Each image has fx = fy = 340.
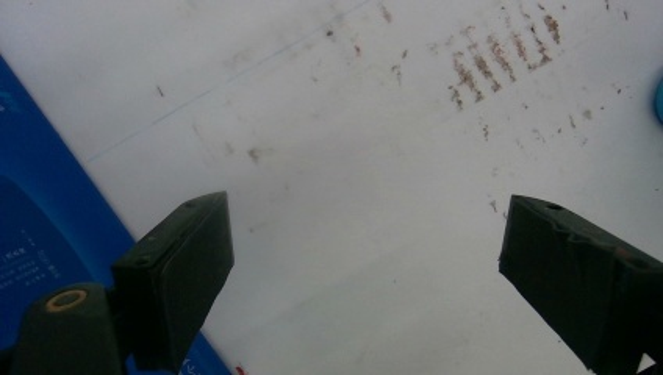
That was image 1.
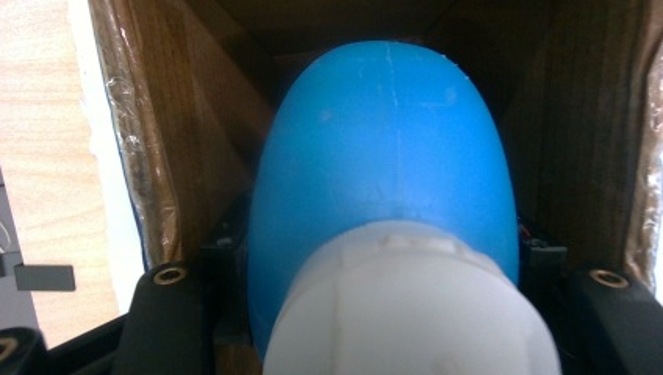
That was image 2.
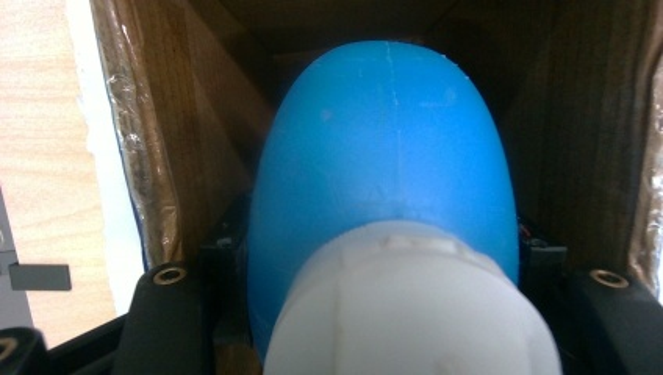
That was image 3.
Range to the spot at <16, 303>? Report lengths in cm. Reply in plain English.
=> That's 26.8 centimeters.
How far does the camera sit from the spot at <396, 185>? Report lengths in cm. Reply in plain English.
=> It's 7.0 centimeters away.
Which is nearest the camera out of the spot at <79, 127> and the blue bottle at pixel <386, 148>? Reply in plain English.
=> The blue bottle at pixel <386, 148> is nearer the lens.
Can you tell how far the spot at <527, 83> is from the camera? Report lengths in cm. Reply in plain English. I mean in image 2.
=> Around 10.0 centimeters.
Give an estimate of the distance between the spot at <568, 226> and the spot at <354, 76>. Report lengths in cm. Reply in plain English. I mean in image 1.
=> Roughly 13.6 centimeters in a straight line.
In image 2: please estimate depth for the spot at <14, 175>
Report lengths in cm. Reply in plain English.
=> Estimated at 25.1 centimeters.
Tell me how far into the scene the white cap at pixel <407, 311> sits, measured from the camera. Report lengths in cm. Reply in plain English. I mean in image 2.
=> That's 5.2 centimeters.
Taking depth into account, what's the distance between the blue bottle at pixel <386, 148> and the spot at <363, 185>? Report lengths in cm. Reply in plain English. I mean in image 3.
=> Best guess: 0.9 centimeters.
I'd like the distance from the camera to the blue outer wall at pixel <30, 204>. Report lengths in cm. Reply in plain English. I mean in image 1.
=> I'd estimate 13.5 centimeters.
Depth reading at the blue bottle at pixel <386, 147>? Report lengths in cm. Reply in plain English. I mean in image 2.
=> It's about 7.3 centimeters away.
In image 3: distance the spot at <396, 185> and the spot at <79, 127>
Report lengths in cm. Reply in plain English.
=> Looks like 26.0 centimeters.
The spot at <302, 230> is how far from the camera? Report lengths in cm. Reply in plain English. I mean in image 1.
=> Roughly 19.6 centimeters from the viewpoint.
